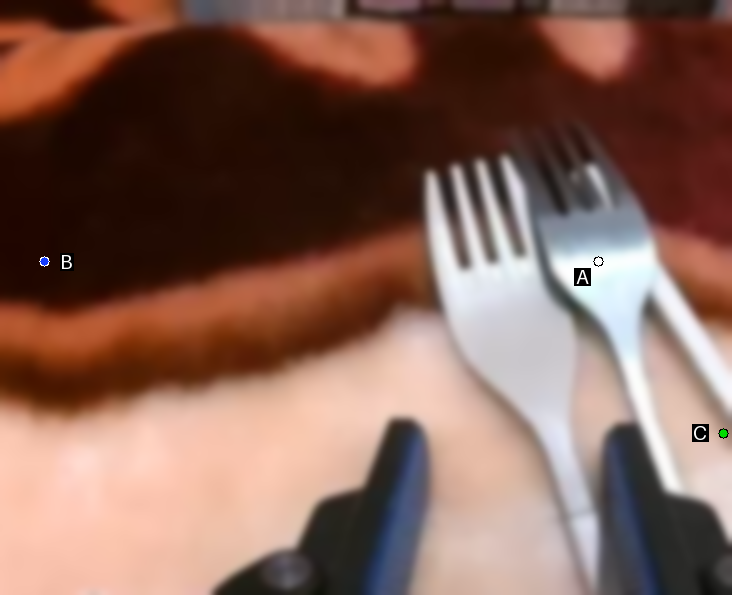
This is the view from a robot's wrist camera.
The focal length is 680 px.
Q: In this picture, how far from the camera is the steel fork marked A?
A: 5.3 inches
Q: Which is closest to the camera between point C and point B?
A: point C
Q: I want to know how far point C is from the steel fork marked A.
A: 1.8 inches
